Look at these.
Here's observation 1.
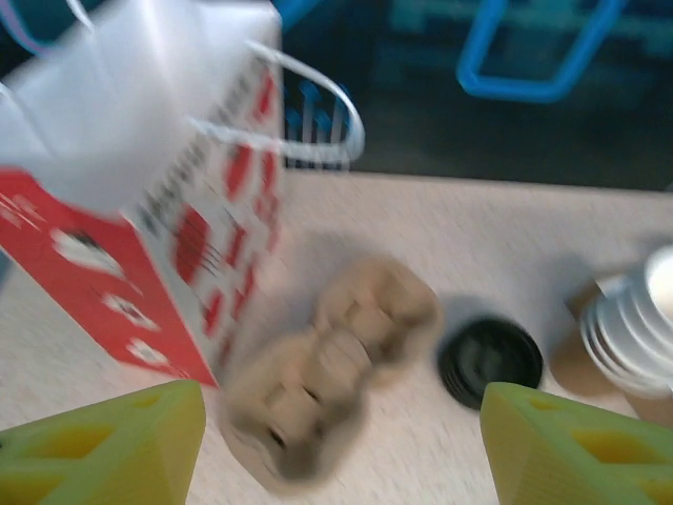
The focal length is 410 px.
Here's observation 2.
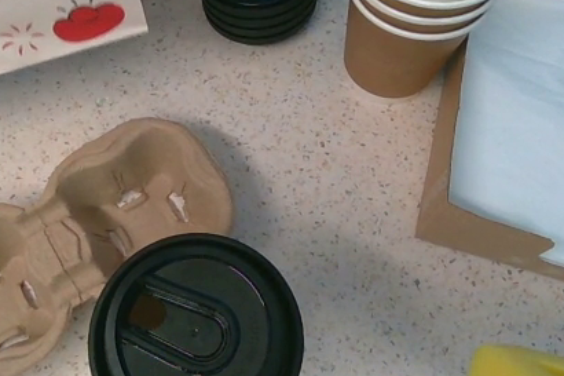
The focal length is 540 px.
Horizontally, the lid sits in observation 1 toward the right.
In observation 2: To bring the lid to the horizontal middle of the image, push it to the right.
